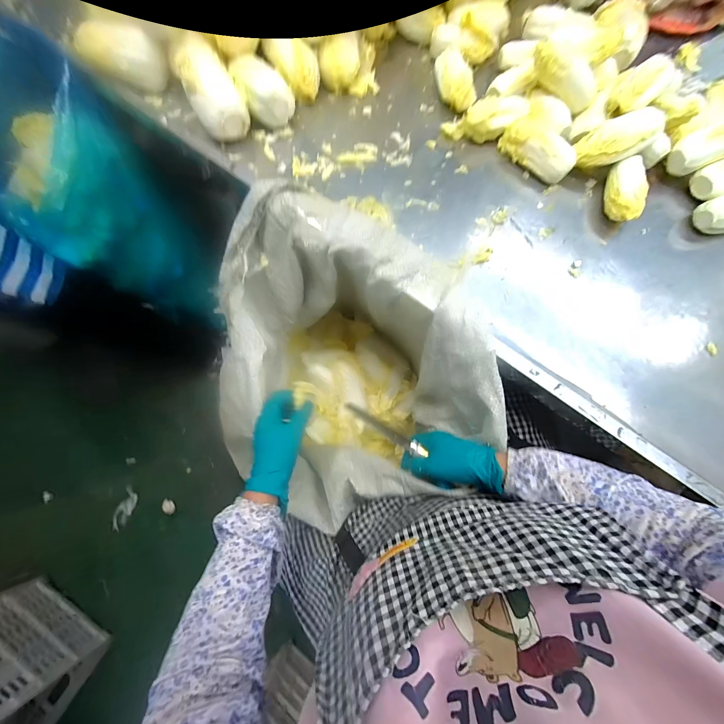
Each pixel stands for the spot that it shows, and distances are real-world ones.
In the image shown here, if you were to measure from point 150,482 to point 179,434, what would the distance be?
0.196 meters

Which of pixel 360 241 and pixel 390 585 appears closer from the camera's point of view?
pixel 390 585

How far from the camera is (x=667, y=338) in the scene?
42.5 cm

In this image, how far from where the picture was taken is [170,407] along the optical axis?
4.095 feet

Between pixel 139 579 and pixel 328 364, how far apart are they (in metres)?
1.167

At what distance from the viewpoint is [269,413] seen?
413mm

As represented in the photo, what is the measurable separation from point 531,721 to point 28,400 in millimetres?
1928

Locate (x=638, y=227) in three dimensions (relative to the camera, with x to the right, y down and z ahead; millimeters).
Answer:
(420, -205, 469)

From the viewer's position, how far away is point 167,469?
3.966 feet

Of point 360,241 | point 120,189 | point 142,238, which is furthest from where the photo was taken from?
point 142,238

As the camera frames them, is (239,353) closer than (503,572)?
No

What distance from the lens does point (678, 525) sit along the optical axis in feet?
0.922

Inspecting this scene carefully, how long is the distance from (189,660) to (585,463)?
44.4cm

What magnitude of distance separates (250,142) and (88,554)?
1.496 metres

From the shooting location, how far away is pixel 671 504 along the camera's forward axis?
0.974 ft

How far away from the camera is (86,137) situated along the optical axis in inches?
24.56

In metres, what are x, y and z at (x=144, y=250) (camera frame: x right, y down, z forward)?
(-0.607, -0.313, 0.861)

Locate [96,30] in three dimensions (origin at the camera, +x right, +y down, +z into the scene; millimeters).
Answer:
(-419, -522, 485)

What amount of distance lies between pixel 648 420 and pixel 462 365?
0.807ft

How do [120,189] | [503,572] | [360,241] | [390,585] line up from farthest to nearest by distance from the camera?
[120,189]
[360,241]
[390,585]
[503,572]

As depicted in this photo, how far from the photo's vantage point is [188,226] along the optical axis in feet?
3.040

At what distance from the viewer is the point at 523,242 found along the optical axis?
1.528 ft

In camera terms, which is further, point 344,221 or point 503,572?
point 344,221
